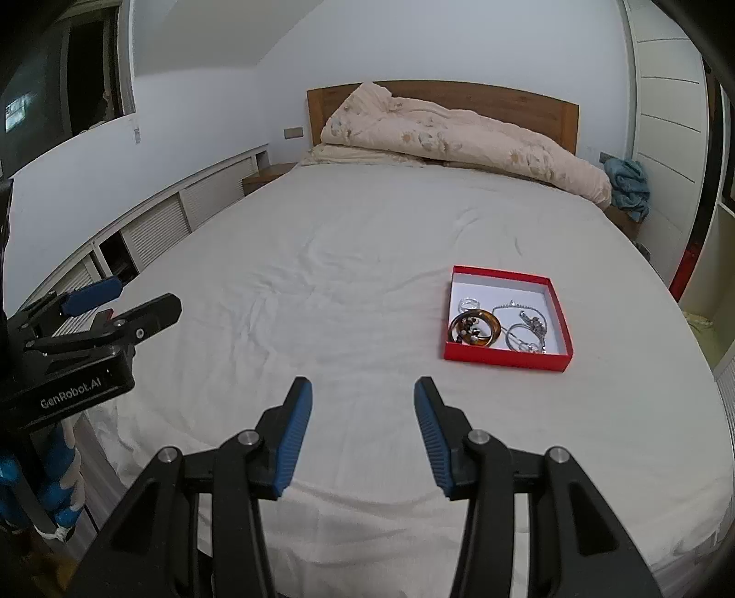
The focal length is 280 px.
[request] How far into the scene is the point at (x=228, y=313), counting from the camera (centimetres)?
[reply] about 52.2 centimetres
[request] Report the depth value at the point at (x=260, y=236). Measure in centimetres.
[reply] about 78.8 centimetres
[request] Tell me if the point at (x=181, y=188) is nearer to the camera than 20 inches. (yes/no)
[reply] no
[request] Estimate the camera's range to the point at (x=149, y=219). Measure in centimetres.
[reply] about 117.7 centimetres
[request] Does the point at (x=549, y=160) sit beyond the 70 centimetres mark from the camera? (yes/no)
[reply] yes
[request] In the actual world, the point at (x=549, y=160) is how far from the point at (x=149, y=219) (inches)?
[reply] about 83.6 inches
